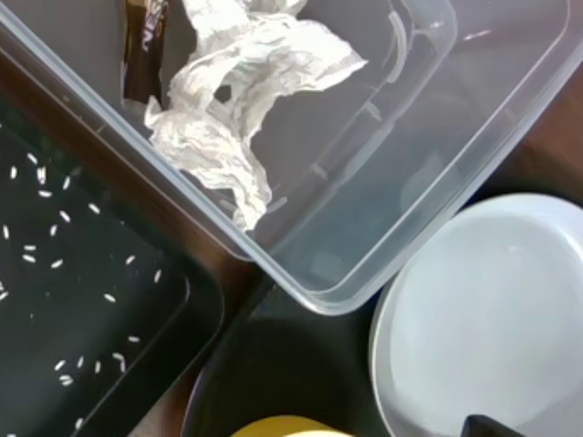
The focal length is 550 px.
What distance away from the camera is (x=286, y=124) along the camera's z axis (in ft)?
1.051

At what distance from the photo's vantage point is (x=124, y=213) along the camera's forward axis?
291 millimetres

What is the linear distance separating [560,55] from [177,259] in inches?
7.97

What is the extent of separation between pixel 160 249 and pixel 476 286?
0.207 m

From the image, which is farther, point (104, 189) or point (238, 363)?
point (238, 363)

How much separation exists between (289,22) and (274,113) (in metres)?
0.048

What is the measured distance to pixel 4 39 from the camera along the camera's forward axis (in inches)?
10.24

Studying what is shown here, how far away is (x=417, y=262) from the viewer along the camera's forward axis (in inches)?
14.11

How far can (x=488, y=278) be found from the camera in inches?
15.00

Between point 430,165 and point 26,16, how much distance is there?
208 millimetres

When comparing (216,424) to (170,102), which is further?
(216,424)

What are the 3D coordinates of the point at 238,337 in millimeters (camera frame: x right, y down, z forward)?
(-31, 69, 317)

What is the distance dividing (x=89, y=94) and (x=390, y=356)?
0.821 ft

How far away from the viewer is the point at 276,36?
0.954 feet

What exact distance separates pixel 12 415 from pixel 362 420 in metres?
0.214

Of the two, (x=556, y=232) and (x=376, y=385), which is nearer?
(x=376, y=385)

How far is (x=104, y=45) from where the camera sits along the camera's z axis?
27.8cm

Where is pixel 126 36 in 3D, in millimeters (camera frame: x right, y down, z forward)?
(-77, -85, 255)

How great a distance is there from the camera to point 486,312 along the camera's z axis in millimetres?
383

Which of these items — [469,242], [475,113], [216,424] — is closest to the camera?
[475,113]

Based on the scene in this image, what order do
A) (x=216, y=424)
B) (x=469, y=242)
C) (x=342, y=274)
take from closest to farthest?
(x=342, y=274), (x=216, y=424), (x=469, y=242)

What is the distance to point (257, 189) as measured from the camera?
29.3cm

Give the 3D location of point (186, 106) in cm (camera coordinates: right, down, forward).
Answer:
(-4.9, -5.2, 25.3)
